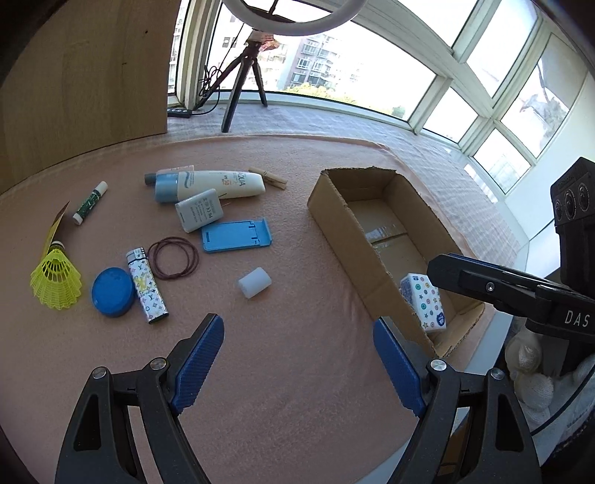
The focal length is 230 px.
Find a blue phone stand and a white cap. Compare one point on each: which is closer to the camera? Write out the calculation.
Blue phone stand: pixel (236, 235), depth ~ 25.5 cm
White cap: pixel (255, 282), depth ~ 22.3 cm
Depths: 22.3 < 25.5
Answer: white cap
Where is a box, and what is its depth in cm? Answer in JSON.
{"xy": [424, 303], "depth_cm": 24.1}
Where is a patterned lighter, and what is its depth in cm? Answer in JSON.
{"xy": [147, 287], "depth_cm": 18.4}
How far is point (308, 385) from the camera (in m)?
0.193
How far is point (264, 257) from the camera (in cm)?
25.6
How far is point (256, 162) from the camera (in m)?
0.345
